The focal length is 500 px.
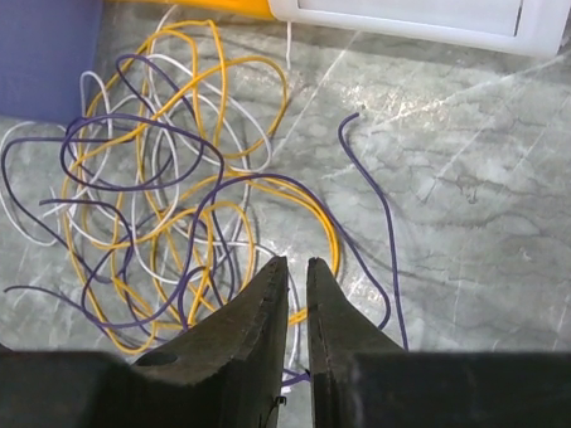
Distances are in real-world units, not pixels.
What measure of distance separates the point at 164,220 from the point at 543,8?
0.711 ft

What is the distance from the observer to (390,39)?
22.9cm

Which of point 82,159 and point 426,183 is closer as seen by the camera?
point 426,183

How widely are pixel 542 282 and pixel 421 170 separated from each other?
70 mm

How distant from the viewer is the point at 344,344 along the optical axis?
83 millimetres

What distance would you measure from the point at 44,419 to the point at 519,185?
0.680ft

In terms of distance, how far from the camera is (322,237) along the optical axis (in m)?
0.25

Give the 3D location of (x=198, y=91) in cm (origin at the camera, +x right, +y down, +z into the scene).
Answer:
(-4.9, -6.9, 28.0)

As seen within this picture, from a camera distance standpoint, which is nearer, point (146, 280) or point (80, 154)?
point (146, 280)

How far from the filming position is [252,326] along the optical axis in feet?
0.30

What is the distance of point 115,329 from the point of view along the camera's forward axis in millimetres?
314

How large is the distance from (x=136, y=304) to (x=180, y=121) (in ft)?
0.37

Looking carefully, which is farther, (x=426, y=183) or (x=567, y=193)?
(x=426, y=183)

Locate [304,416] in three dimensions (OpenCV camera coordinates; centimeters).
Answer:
(1.0, 10.4, 25.5)

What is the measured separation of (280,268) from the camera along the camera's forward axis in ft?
0.44

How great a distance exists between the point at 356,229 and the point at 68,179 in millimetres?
199

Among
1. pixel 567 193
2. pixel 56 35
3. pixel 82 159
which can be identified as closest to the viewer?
pixel 567 193

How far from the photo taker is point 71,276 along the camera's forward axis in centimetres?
33.1

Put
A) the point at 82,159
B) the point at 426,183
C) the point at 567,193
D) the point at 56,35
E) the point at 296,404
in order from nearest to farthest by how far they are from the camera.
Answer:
1. the point at 567,193
2. the point at 426,183
3. the point at 296,404
4. the point at 56,35
5. the point at 82,159

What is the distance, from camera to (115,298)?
31.3 centimetres

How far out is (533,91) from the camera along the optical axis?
0.658ft

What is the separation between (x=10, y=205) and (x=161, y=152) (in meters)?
0.14

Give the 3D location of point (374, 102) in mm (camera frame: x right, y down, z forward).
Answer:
(43, -53, 233)
